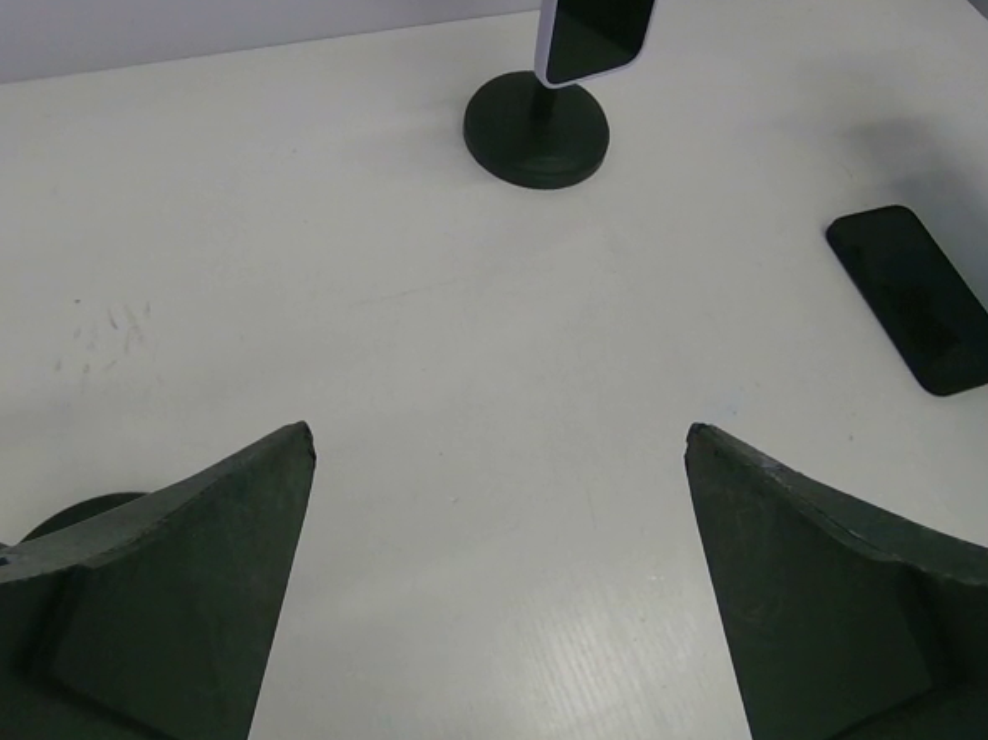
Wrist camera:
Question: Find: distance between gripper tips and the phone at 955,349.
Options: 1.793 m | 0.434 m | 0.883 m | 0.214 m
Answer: 0.434 m

